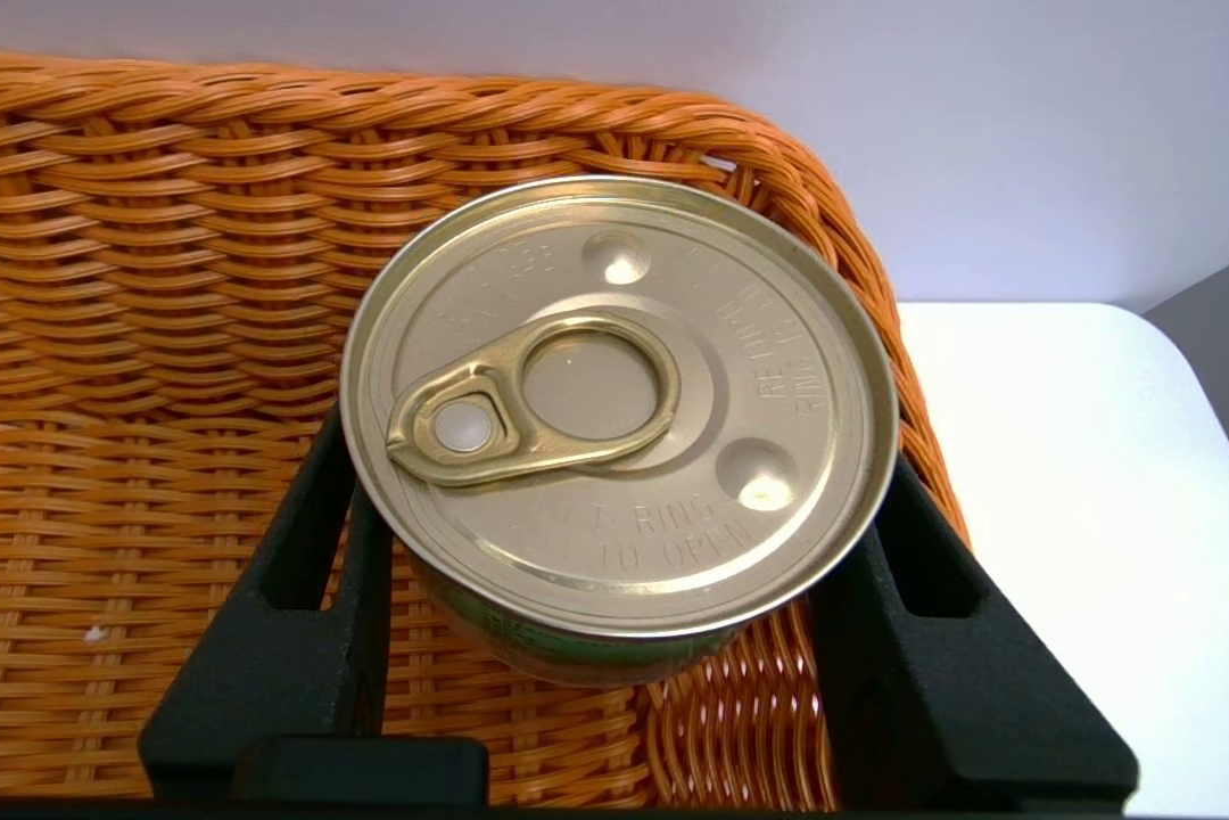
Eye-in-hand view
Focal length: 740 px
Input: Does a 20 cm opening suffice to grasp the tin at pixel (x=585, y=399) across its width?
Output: yes
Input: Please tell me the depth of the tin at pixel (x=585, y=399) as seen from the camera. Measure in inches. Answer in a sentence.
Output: Relative to the camera, the tin at pixel (x=585, y=399) sits at a depth of 3.8 in.
